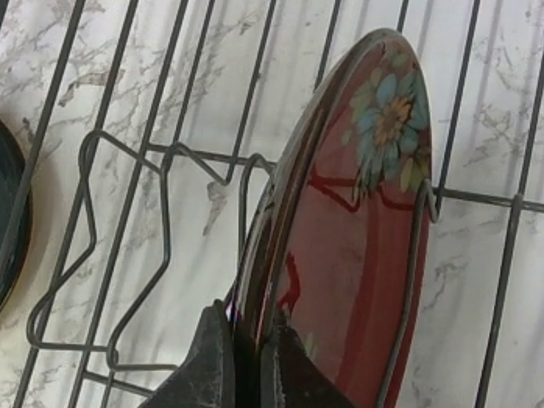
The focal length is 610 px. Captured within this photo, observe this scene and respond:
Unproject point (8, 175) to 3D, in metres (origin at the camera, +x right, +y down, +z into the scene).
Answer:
(-0.132, -0.014, 0.302)

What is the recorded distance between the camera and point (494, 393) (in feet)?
0.801

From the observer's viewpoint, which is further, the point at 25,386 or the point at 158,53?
the point at 158,53

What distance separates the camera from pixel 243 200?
0.950 feet

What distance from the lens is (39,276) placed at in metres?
0.307

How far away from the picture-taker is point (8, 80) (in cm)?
34.3

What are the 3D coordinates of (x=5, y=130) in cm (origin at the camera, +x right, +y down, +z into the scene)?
(-13.7, -3.8, 31.1)

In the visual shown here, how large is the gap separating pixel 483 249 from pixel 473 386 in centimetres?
5.7

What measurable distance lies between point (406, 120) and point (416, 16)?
0.111m

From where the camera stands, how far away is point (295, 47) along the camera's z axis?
30.4cm

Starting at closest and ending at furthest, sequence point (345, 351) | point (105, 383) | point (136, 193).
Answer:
point (345, 351) < point (105, 383) < point (136, 193)

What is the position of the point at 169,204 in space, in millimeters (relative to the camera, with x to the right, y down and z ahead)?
(-51, 1, 300)

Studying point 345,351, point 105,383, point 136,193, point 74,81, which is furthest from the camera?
point 74,81

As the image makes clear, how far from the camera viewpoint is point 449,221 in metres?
0.265

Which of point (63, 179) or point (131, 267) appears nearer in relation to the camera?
point (131, 267)

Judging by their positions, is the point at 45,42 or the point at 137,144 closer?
the point at 137,144

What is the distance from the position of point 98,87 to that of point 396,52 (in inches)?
7.63

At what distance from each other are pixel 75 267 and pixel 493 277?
19.8 centimetres

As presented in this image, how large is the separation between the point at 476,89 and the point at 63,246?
0.208 m

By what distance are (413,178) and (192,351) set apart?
129 millimetres

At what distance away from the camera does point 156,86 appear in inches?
12.52

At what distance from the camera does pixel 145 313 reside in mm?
289

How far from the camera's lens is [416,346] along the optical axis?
0.839 feet
